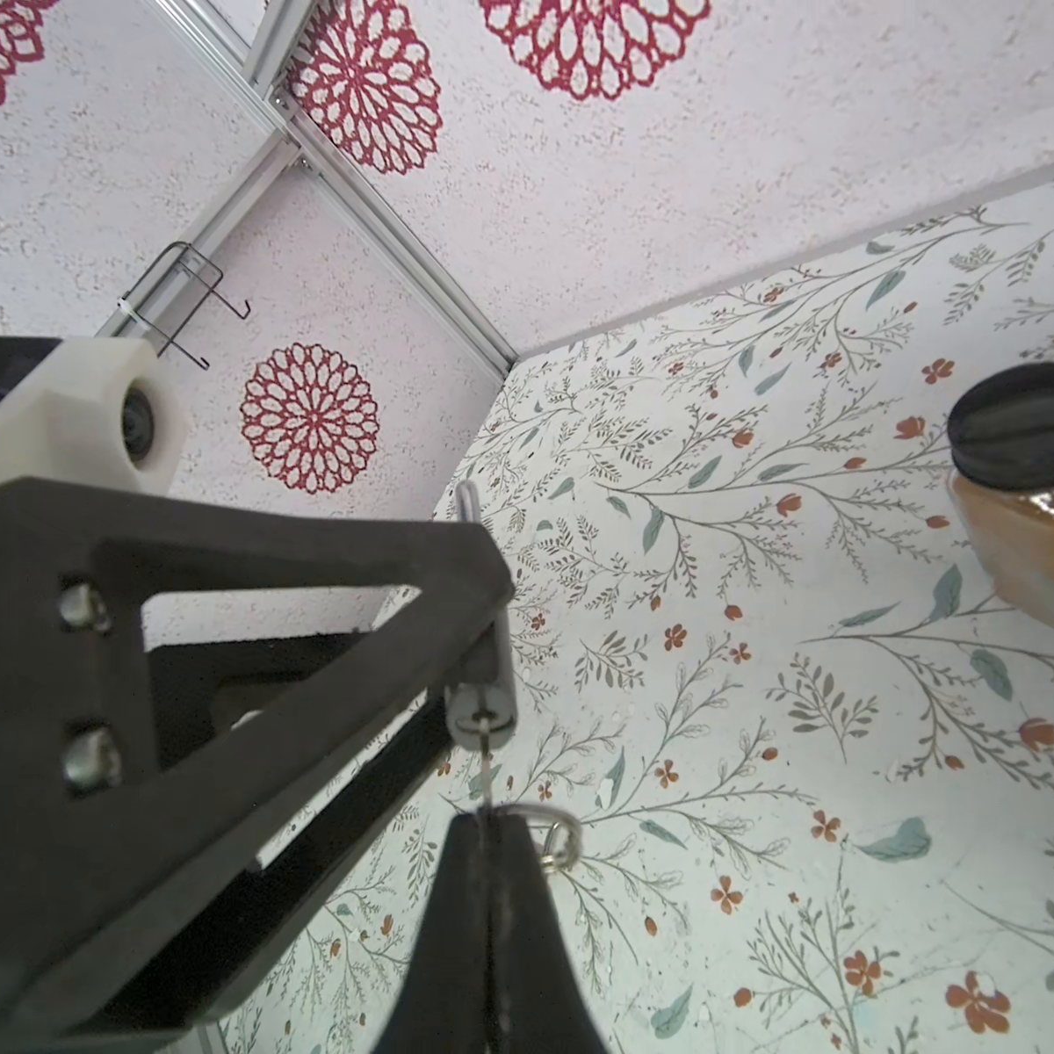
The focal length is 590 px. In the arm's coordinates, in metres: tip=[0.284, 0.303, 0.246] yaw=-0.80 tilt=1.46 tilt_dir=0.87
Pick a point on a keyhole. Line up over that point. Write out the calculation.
Keyhole: at (480, 717)
Spot straight below the gripper: (485, 849)
Gap right in the picture ≈ 0.003 m
Gap up in the picture ≈ 0.020 m
Picture right, in the arm's axes = (cos(yaw), sin(yaw)) = (cos(-0.80), sin(-0.80)) = (0.697, -0.717)
Picture up, in the arm's axes = (-sin(yaw), cos(yaw)) = (0.717, 0.697)
Move = gap right × picture right + gap up × picture up = 0.003 × (0.697, -0.717) + 0.020 × (0.717, 0.697) = (0.016, 0.012) m
New position = tip + move = (0.284, 0.303) + (0.016, 0.012) = (0.300, 0.315) m
Length of the move = √(0.016² + 0.012²) = 0.02000 m
Lined up to begin with (within 0.02 m)? 0.02000 ≥ 0.02, so no
